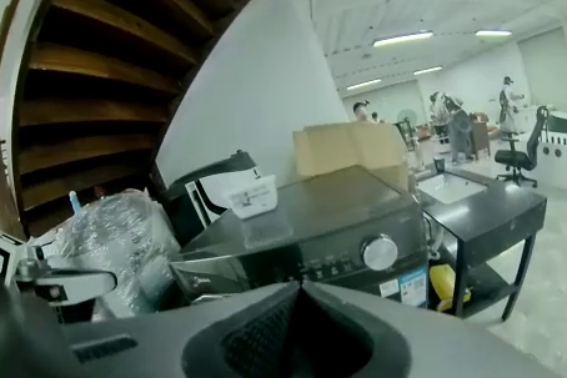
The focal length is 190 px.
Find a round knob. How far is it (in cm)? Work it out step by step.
Pixel: (380, 251)
Edges: (364, 264), (395, 244)
Size in the image = sqrt((395 - 364)^2 + (264 - 244)^2) = 37 px
Real size ≈ 6.4 cm
Depth = focal length * real size / size in the image = 190 * 6.4 / 37 = 32.9 cm
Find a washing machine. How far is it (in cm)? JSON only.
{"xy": [321, 215], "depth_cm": 40.4}
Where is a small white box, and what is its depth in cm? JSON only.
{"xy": [252, 198], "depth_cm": 54.2}
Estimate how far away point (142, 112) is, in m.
1.103
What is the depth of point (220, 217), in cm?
66.7
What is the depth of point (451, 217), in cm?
66.5
